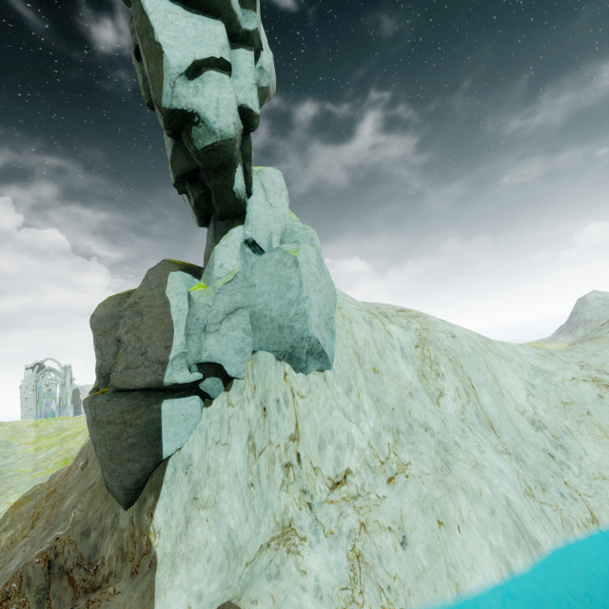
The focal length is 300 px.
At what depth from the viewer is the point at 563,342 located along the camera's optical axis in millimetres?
39906

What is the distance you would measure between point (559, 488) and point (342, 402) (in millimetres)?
9370

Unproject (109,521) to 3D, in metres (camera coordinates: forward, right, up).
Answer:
(13.51, -8.63, -9.65)

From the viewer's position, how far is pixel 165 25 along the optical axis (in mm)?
11500

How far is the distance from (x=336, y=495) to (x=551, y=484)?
8926 mm

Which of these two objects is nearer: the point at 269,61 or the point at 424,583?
the point at 424,583

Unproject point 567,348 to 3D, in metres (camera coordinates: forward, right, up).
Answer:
(19.98, 17.27, -2.90)

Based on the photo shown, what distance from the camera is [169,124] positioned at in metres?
12.0

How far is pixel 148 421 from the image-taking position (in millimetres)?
14344

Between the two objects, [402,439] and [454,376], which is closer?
[402,439]

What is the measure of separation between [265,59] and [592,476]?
24.4 m

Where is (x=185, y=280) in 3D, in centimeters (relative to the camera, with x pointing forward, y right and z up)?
(1559, -612, 124)

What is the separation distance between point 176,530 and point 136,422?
16.0 ft

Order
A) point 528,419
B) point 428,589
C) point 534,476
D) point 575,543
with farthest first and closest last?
1. point 528,419
2. point 534,476
3. point 575,543
4. point 428,589

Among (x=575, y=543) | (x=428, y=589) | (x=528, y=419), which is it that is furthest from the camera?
(x=528, y=419)

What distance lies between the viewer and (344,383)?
14477 mm

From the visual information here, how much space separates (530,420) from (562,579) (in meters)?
6.13

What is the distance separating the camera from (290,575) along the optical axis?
10.0m

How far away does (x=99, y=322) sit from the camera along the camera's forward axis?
16109 mm

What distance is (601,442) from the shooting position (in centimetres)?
1399

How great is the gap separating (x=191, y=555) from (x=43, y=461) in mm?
21126

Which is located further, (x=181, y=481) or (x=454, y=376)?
(x=454, y=376)

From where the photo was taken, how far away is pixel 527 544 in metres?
10.8
